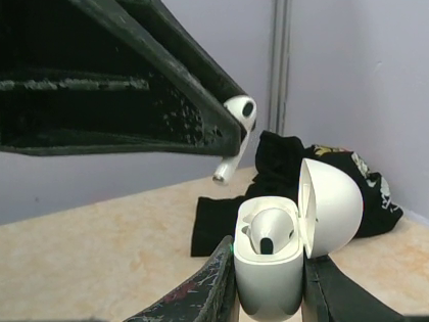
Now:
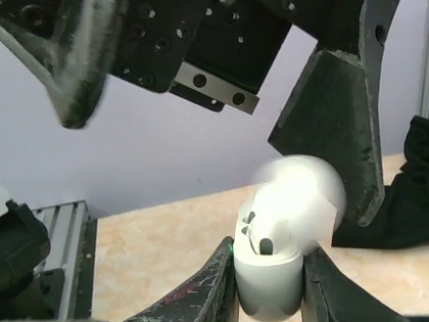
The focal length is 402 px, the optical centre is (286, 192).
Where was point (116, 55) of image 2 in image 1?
moved
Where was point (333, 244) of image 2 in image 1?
[193, 253]
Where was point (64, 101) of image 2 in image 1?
moved
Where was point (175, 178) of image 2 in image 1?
[5, 197]
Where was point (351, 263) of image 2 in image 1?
hidden
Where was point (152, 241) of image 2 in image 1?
out of view
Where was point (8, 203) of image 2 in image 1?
out of view
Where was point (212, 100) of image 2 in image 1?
moved
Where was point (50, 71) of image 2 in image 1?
moved
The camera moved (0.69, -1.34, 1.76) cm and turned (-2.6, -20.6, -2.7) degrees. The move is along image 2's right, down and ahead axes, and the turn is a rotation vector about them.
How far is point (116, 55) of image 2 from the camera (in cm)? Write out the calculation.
In image 1: it moved, so can't triangulate
Depth ≈ 14.6 cm
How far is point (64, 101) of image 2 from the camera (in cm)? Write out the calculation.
In image 1: it moved, so can't triangulate
Depth ≈ 7.9 cm
